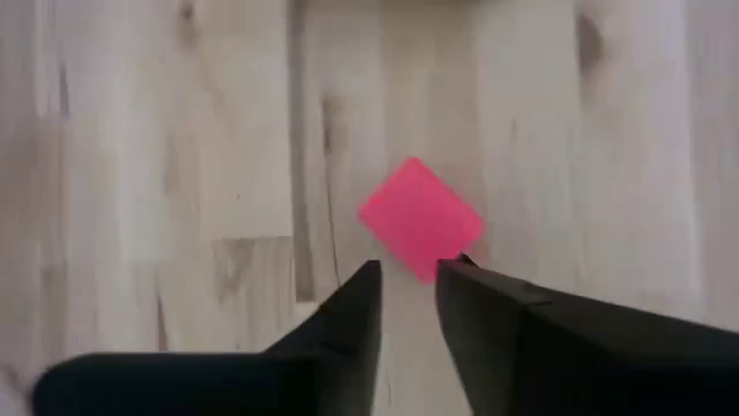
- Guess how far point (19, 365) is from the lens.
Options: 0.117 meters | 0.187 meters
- 0.187 meters
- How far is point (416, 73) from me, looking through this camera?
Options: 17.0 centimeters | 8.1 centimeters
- 17.0 centimeters
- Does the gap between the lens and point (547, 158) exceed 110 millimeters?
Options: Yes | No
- Yes
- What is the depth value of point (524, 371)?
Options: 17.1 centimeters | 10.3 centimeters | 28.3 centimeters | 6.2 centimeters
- 6.2 centimeters
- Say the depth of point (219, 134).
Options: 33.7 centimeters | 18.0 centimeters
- 18.0 centimeters
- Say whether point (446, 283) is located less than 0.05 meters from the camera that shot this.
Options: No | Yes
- No
